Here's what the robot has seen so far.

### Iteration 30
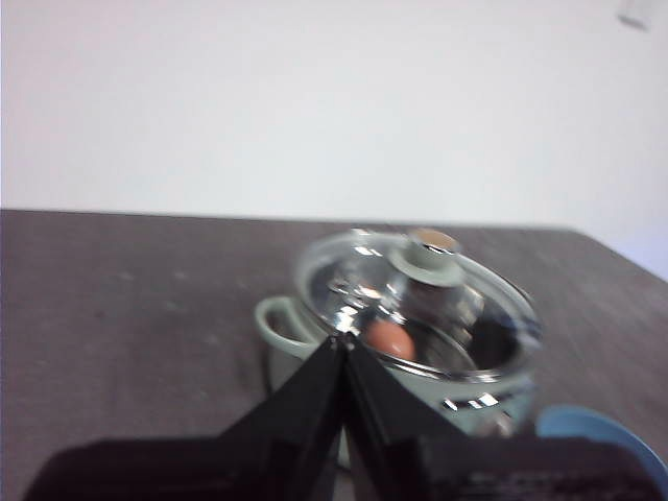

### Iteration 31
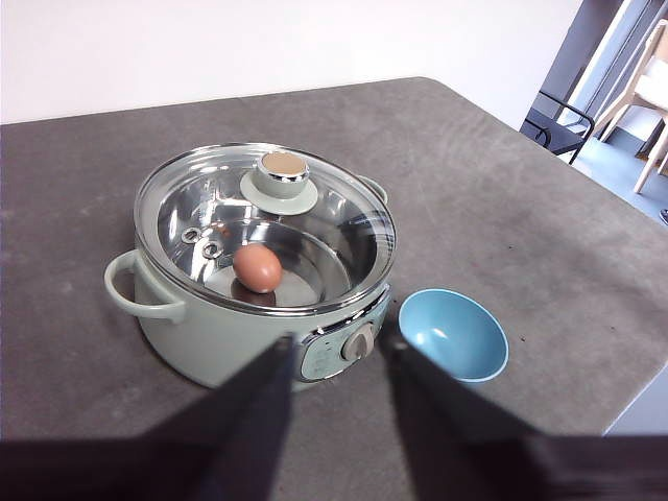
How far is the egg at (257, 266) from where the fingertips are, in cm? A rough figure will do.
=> 35 cm.
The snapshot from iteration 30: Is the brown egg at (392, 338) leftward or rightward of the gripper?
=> Right.
